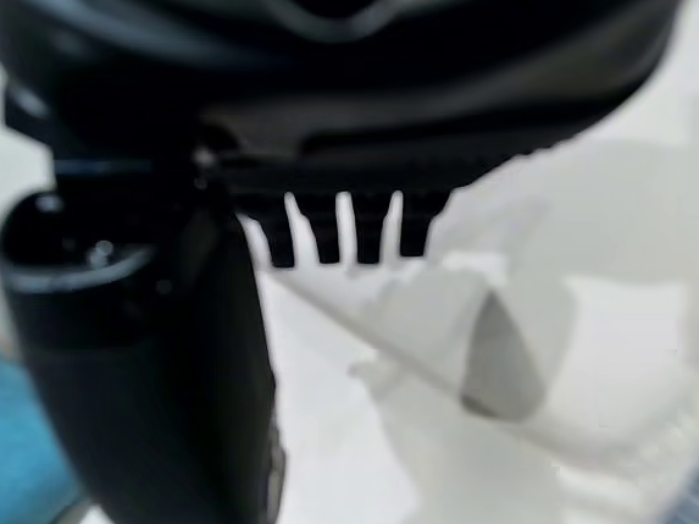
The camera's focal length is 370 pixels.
Depth difference? pixel column 387, row 408 vs. pixel column 71, row 254. Give it in cm. Reply in plain English.

About 18.8 cm further away.

Of the two, pixel column 361, row 188 and pixel column 497, row 286, which one is farther back? Reply in plain English.

I'd go with pixel column 497, row 286.

Is pixel column 384, row 451 further back in the scene than pixel column 192, row 244? Yes or no?

Yes.

please estimate depth for pixel column 72, row 263
Give it in cm. Reply in plain English.

Roughly 6.5 cm from the viewpoint.

For the log: distance between pixel column 384, row 451 and pixel column 192, row 244 in cm? Reply in plain English.

My estimate is 22.4 cm.

For the log: distance between pixel column 497, row 286 and pixel column 387, row 408 in cm? Reply in plain English.

roughly 11.5 cm

